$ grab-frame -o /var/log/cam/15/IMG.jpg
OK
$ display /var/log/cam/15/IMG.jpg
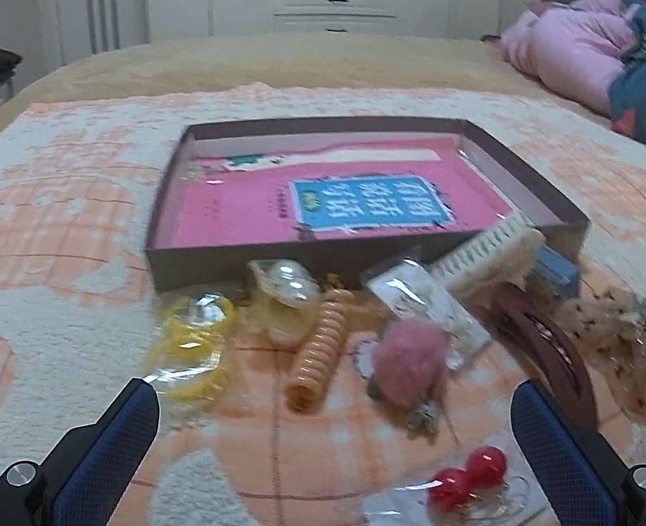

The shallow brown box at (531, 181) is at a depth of 34 cm.
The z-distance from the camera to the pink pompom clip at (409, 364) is 17 cm.
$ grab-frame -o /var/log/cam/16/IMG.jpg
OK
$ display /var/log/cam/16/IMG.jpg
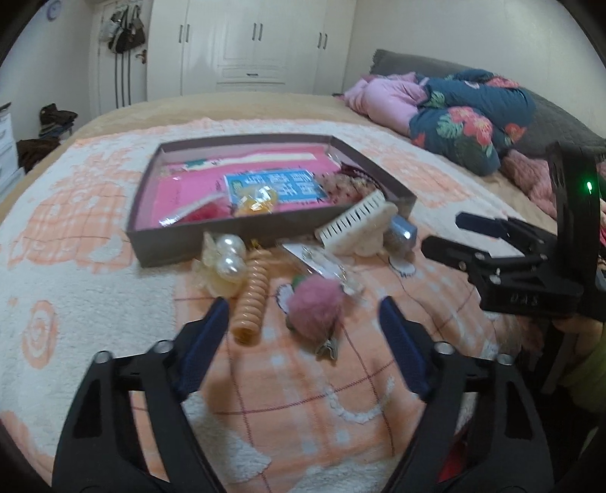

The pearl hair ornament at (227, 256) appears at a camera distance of 14 cm.
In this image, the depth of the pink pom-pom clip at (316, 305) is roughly 13 cm.
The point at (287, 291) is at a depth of 17 cm.
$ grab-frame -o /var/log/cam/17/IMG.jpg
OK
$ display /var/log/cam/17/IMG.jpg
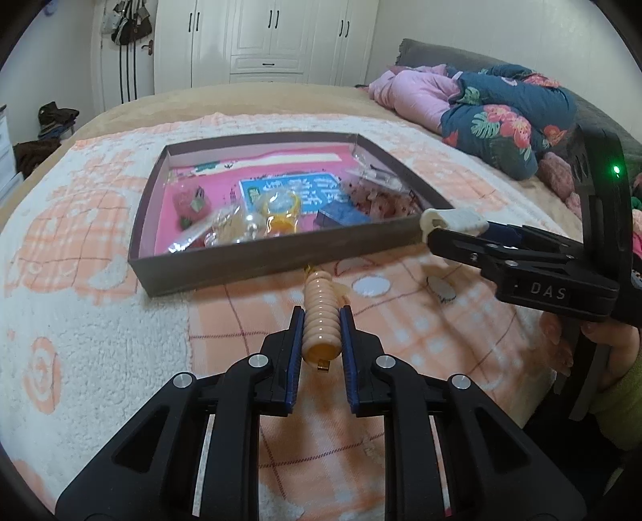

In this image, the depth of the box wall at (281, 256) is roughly 17 cm.
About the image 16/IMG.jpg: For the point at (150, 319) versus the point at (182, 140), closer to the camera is the point at (150, 319).
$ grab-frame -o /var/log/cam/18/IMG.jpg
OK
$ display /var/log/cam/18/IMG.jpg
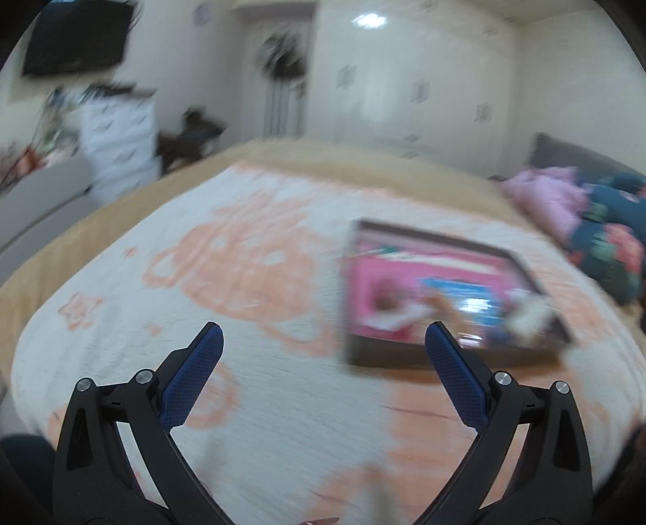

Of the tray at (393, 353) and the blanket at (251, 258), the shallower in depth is the tray.
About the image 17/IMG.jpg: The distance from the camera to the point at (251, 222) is 18 cm.
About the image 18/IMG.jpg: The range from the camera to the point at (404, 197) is 60 cm.
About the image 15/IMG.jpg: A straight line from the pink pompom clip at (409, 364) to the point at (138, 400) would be 11 cm long.
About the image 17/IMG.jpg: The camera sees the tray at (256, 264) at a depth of 17 cm.
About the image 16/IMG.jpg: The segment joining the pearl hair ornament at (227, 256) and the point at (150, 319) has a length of 7 cm.
